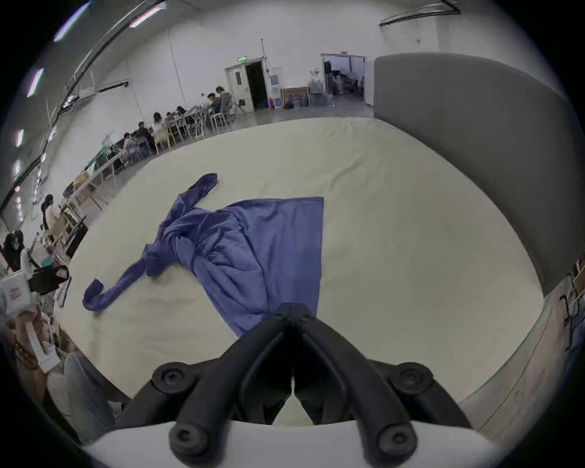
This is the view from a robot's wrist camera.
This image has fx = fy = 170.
- Please report the distance between the lens and the point at 298,169.
- 51.6 centimeters
- At what distance from the camera does the point at 188,103 appear?
- 488.4 centimeters
- How far away from the viewer does the point at 192,319 sit?
- 23.3 centimeters
- how far away is the point at 421,202 from the camera in this shot
- 35.6 centimeters
- Tell me the distance from the viewpoint to the point at 410,108.
- 62.2 centimeters
- Depth-wise, which is further back, the point at 357,88 or the point at 376,175?
- the point at 357,88
- Find the real distance, not the image one, between the point at 410,108 and the point at 421,202.
- 72.7 centimeters
